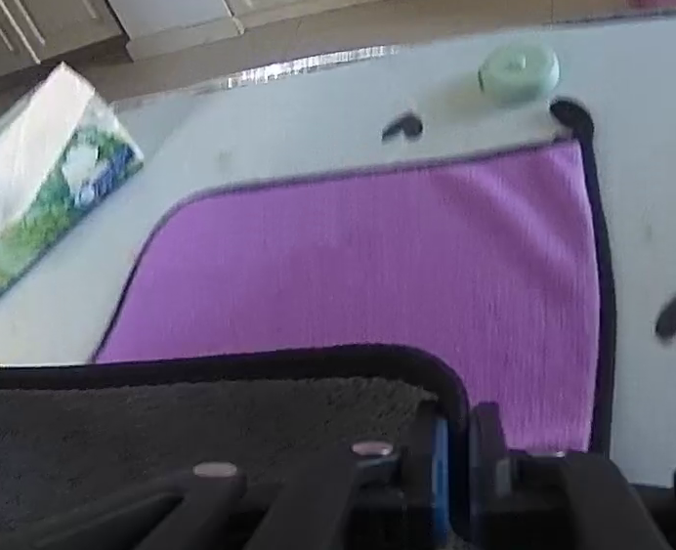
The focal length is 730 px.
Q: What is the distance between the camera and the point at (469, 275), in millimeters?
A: 356 mm
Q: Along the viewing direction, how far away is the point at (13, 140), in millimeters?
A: 507 mm
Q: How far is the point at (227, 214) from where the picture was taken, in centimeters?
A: 45.7 cm
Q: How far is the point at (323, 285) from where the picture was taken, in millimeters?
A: 389 mm
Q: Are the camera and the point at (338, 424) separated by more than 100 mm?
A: yes
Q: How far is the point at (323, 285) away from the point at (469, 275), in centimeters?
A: 8.0 cm
